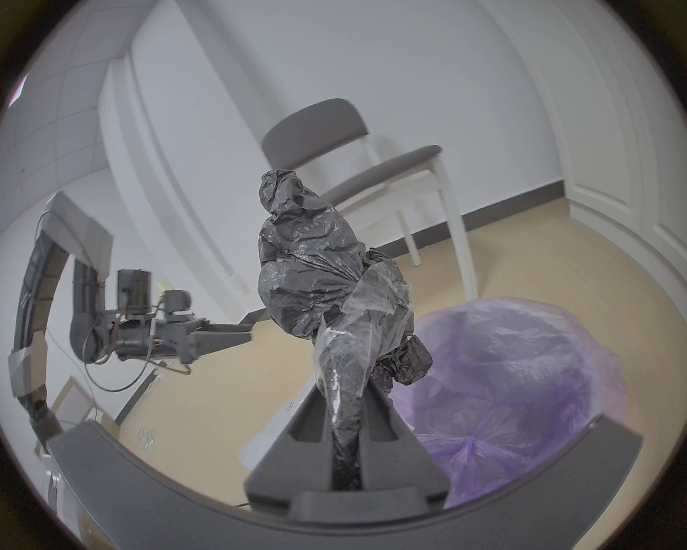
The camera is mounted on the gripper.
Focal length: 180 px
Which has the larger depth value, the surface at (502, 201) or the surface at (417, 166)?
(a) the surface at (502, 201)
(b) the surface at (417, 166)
a
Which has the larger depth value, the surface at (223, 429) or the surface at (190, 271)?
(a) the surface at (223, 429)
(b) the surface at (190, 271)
b
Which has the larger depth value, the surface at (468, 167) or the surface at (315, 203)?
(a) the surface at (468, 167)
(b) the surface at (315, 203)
a
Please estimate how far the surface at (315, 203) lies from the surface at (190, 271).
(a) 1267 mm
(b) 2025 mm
a
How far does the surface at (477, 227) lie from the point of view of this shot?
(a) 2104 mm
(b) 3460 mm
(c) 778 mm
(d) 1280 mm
c
